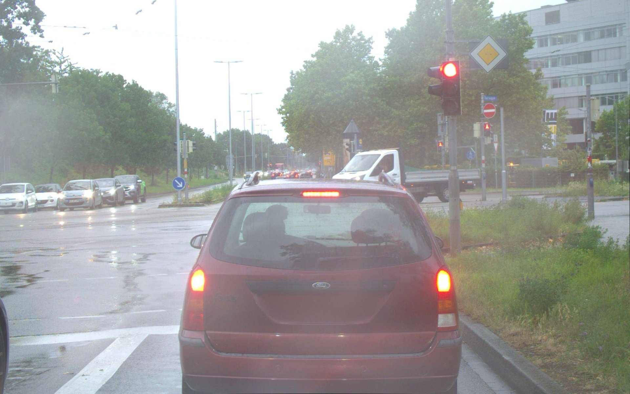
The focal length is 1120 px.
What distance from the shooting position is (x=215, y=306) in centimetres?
608

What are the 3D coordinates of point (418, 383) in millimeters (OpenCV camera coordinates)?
(569, 1012, 6030)

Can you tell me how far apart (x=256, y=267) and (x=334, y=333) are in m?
0.57

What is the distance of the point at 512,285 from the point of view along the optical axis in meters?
12.1

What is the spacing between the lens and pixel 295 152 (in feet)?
20.0

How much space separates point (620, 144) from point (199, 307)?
2856 millimetres

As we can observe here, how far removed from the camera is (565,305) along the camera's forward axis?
9.60 meters

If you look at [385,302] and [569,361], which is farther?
[569,361]

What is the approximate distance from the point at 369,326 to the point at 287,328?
1.46 feet

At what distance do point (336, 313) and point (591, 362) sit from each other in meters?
2.83

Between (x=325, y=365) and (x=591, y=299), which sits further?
(x=591, y=299)

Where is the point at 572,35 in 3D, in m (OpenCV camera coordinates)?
(1.61, -0.97, 6.99)

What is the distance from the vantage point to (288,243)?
613cm

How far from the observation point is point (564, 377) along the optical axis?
7.83 metres

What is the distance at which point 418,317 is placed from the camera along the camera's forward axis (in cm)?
609

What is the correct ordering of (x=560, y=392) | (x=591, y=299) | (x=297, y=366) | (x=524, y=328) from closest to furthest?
(x=297, y=366) < (x=560, y=392) < (x=524, y=328) < (x=591, y=299)

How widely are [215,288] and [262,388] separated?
0.89 meters

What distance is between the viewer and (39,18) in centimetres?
6750

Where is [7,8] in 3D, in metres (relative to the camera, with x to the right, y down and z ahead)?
(-17.49, -10.46, 64.27)

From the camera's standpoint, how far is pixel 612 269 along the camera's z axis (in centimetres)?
1252

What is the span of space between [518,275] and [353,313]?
7.12 meters

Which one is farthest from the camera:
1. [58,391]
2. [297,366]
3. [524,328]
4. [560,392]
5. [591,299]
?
[591,299]

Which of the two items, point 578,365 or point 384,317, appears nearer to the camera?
point 384,317
